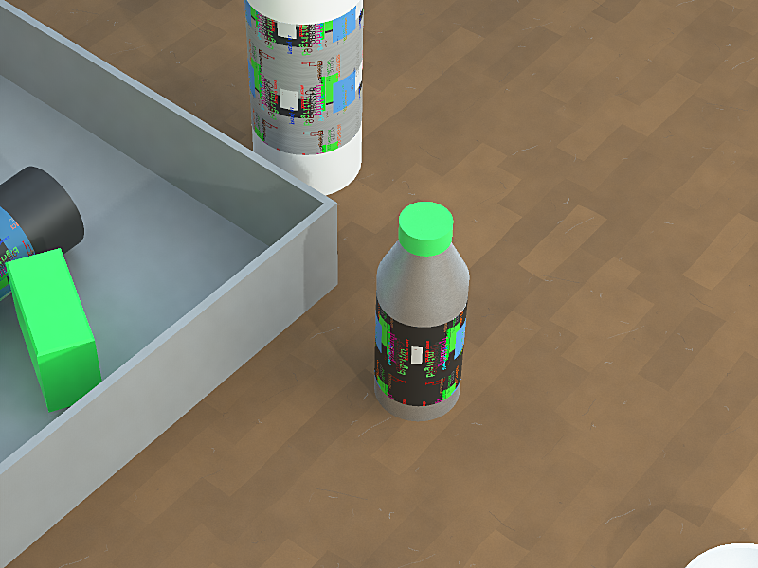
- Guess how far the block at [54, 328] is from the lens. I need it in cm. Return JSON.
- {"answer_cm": 93.7}
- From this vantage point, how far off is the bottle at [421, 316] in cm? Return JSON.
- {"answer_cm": 89.7}
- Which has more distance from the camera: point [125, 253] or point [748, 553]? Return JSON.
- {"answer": "point [125, 253]"}
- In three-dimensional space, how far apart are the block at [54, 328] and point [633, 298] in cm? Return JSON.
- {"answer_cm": 37.2}
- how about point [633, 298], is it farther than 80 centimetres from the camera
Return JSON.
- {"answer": true}
